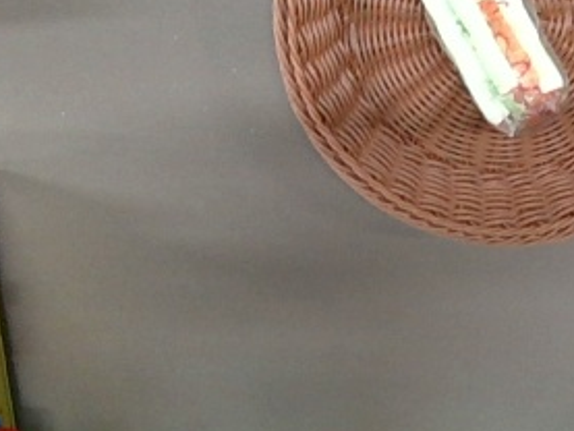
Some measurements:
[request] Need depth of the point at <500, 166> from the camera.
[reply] Somewhere near 54.8 cm.
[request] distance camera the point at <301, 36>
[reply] 51.0 cm, roughly.
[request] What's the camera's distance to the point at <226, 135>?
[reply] It's about 59.4 cm away.
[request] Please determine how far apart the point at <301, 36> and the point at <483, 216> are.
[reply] 16.8 cm
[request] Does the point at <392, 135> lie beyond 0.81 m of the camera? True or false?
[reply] false
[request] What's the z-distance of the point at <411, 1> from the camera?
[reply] Roughly 52.3 cm.
